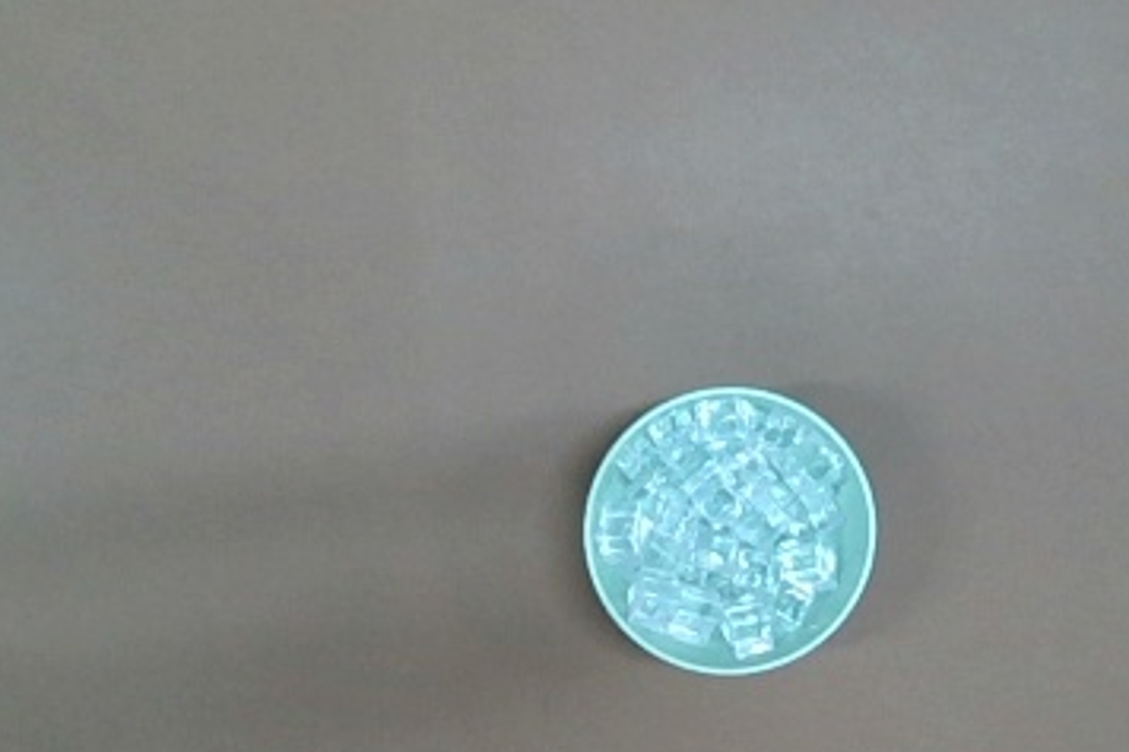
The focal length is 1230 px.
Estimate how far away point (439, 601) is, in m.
0.62
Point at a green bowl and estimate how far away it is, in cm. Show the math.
Position in the image: (613, 490)
Opposite edges: (585, 531), (873, 531)
Apparent size = 873 − 585 = 288 px
Actual size ≈ 13.6 cm
Distance = focal length × actual size ÷ apparent size = 1230 × 13.6 ÷ 288 = 58.1 cm
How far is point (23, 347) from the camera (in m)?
0.60
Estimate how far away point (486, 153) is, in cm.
59.4
